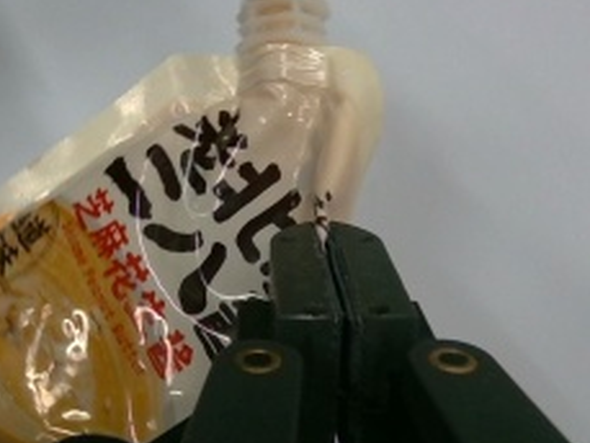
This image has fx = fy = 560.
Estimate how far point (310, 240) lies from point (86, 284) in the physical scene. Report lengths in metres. 0.039
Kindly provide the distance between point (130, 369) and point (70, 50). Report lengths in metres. 0.155
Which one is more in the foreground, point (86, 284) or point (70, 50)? point (86, 284)
